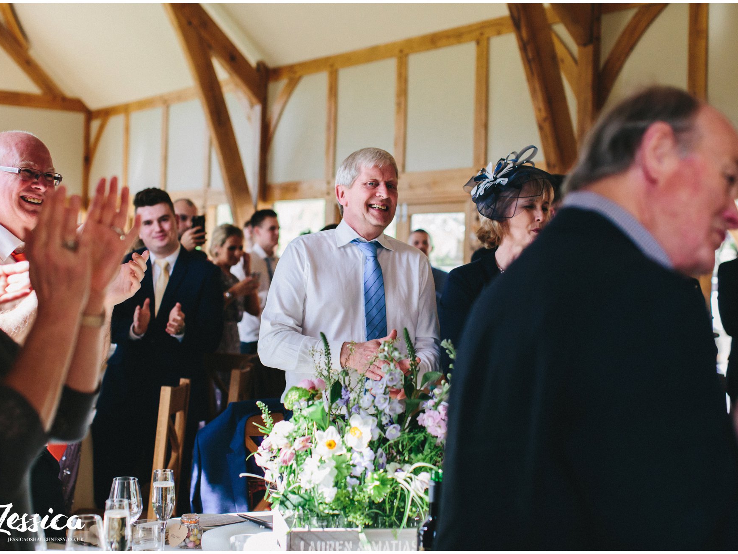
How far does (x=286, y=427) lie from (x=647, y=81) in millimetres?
952

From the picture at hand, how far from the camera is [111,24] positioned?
9899 millimetres

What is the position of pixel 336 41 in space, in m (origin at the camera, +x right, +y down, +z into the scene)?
(-0.40, -2.93, 8.88)

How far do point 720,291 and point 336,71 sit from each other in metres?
6.66

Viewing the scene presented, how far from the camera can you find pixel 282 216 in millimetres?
9889

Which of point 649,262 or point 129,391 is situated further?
point 129,391

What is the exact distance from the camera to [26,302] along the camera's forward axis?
1848 millimetres

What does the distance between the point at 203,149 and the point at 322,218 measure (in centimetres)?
258

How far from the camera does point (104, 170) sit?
12411mm

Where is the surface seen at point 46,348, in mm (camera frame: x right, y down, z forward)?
(-426, 94, 948)

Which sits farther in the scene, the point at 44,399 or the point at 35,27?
the point at 35,27

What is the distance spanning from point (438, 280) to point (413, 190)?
11.9ft

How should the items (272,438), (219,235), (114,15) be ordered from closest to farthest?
(272,438), (219,235), (114,15)

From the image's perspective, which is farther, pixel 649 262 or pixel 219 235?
pixel 219 235

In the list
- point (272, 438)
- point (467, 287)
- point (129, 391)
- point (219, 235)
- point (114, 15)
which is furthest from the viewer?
point (114, 15)

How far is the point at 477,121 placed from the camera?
25.5ft

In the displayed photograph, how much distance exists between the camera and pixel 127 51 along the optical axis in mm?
10477

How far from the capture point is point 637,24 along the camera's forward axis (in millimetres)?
6788

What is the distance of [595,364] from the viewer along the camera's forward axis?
0.88 metres

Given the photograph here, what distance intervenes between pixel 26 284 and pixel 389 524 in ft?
2.77

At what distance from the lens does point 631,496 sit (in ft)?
2.85

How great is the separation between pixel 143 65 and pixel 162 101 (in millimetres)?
676

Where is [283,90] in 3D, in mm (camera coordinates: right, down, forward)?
(-1169, -2542, 9732)
